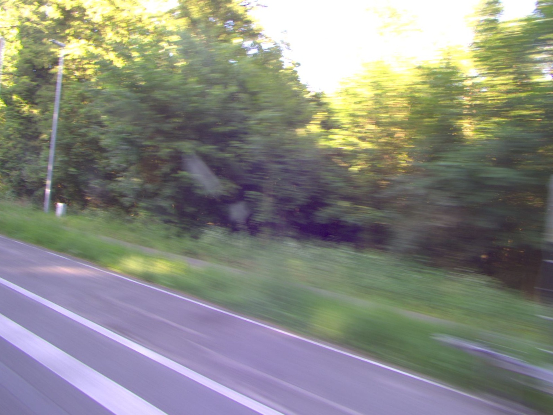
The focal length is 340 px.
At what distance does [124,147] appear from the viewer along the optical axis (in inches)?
524

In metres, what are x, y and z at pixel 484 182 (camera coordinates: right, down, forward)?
(4.90, -0.57, 8.03)

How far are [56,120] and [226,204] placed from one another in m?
10.5

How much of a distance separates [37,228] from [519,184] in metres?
13.0

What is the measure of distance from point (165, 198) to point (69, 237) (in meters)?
4.52

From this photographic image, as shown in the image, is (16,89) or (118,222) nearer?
(118,222)

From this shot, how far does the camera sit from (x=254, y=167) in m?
15.2

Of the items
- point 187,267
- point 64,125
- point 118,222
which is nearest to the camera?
point 187,267

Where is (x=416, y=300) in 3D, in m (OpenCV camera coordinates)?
(3.25, 2.06, 7.82)

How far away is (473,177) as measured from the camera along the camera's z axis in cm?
821

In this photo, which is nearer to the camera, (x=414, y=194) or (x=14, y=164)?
(x=414, y=194)

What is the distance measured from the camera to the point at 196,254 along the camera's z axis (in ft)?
36.9

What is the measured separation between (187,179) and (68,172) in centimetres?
964

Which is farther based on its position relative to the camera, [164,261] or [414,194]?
[414,194]

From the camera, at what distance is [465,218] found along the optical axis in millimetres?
8939

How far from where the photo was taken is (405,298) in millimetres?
7887

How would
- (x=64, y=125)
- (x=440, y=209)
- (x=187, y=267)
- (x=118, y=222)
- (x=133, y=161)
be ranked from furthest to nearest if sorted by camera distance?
(x=64, y=125) > (x=118, y=222) > (x=133, y=161) > (x=440, y=209) > (x=187, y=267)

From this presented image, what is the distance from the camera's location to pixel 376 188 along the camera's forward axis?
15.3 metres

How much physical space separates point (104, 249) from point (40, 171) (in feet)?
48.0

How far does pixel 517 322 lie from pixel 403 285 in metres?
2.33

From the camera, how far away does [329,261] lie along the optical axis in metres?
10.1

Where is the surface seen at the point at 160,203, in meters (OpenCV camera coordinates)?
(-4.93, -0.15, 14.52)

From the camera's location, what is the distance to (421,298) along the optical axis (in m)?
7.95
